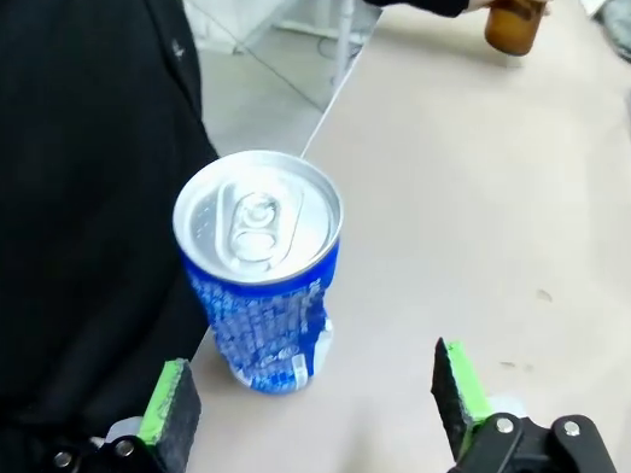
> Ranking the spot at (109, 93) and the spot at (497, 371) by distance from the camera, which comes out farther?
the spot at (497, 371)
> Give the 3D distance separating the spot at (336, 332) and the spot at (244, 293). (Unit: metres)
about 0.131 metres
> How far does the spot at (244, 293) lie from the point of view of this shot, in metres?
about 0.122 metres
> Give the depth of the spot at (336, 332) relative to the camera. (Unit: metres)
about 0.243 metres
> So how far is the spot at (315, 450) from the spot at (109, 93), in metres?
about 0.205 metres
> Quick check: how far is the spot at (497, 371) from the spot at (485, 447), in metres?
about 0.168 metres
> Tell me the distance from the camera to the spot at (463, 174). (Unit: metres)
about 0.317 metres
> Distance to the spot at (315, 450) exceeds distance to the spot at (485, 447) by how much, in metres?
about 0.123 metres
